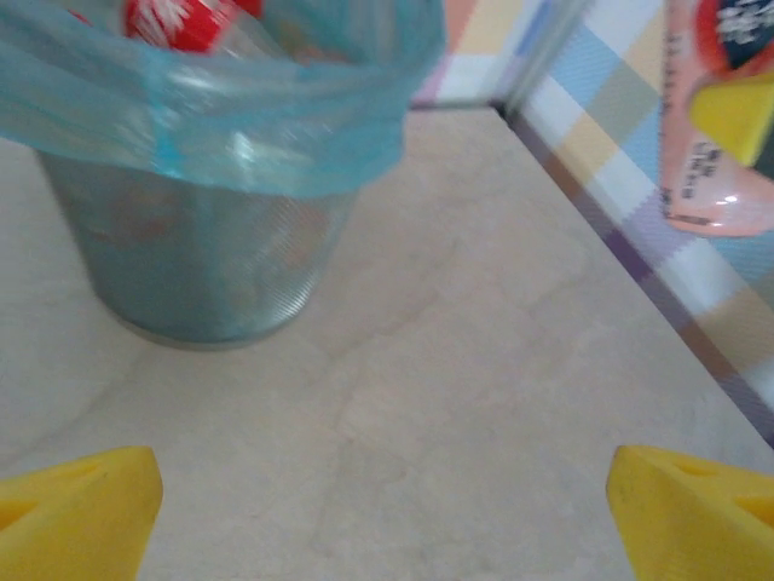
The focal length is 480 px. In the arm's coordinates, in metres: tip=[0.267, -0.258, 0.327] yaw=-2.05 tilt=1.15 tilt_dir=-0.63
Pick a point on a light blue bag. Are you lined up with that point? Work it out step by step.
Light blue bag: at (278, 133)
Going straight down, the gripper lands: below the picture
Gap right in the picture ≈ -0.035 m
Gap up in the picture ≈ 0.153 m
Picture right, in the arm's axes = (cos(yaw), sin(yaw)) = (cos(-2.05), sin(-2.05)) = (-0.461, -0.887)
Picture up, in the arm's axes = (-sin(yaw), cos(yaw)) = (0.887, -0.461)
Move = gap right * picture right + gap up * picture up = -0.035 * (-0.461, -0.887) + 0.153 * (0.887, -0.461) = (0.152, -0.039) m
Goal = tip + move = (0.267, -0.258) + (0.152, -0.039) = (0.419, -0.297) m
Distance to move = sqrt(0.152^2 + (-0.039)^2) = 0.157 m
Lined up (within 0.02 m)? 0.157 >= 0.02, so no
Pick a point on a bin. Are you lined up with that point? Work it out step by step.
Bin: at (204, 266)
Going straight down, the gripper lands: below the picture
Gap right in the picture ≈ -0.065 m
Gap up in the picture ≈ 0.177 m
Picture right, in the arm's axes = (cos(yaw), sin(yaw)) = (cos(-2.05), sin(-2.05)) = (-0.461, -0.887)
Picture up, in the arm's axes = (-sin(yaw), cos(yaw)) = (0.887, -0.461)
Move = gap right * picture right + gap up * picture up = -0.065 * (-0.461, -0.887) + 0.177 * (0.887, -0.461) = (0.187, -0.024) m
Goal = tip + move = (0.267, -0.258) + (0.187, -0.024) = (0.454, -0.282) m
Distance to move = sqrt(0.187^2 + (-0.024)^2) = 0.189 m
Lined up (within 0.02 m)? 0.189 >= 0.02, so no
